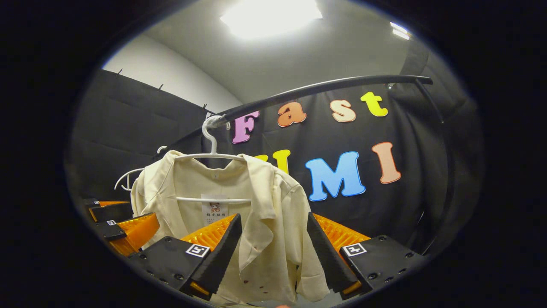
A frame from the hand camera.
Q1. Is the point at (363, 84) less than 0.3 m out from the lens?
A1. yes

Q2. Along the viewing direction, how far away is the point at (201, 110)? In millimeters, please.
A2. 1219 mm

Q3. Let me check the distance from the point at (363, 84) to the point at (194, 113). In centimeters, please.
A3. 141.1 cm

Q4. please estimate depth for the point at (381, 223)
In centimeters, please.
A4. 56.6 cm

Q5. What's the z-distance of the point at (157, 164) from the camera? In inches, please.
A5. 7.2 in

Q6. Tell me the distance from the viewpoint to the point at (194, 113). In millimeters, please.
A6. 1138 mm

